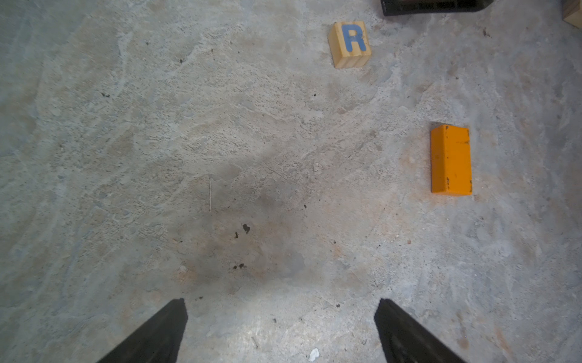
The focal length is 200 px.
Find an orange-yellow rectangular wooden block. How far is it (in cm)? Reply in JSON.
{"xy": [449, 138], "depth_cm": 18.2}
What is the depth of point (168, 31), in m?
0.16
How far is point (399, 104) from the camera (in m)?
0.19
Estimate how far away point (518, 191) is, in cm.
20.9
